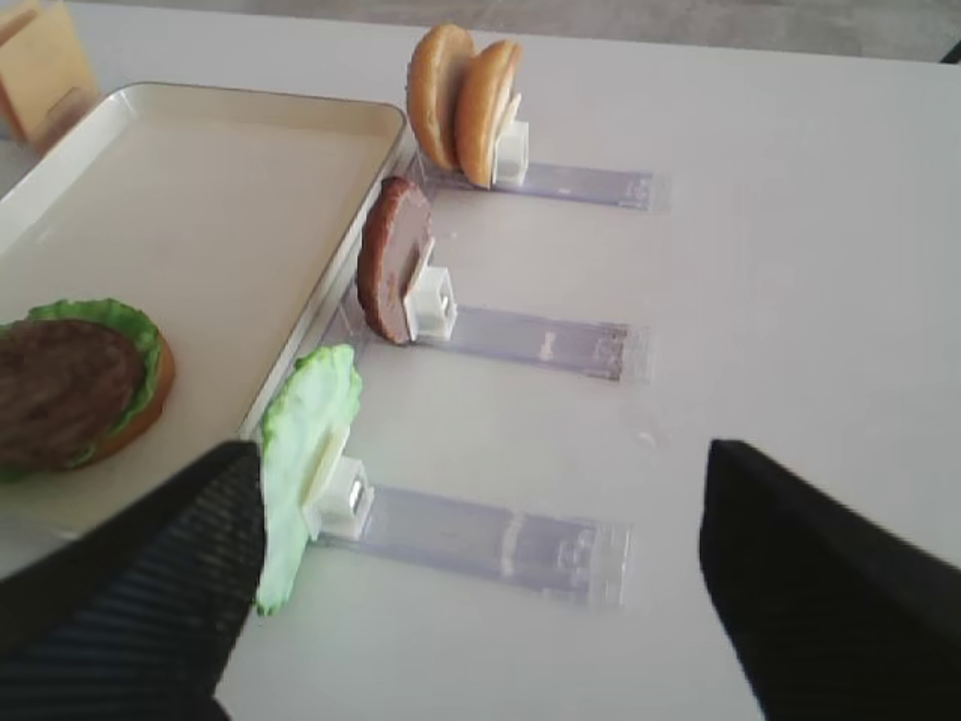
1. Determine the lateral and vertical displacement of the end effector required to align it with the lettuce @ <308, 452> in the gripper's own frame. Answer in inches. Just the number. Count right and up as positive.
-2.8, -3.5
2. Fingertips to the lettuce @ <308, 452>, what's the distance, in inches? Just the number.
7.9
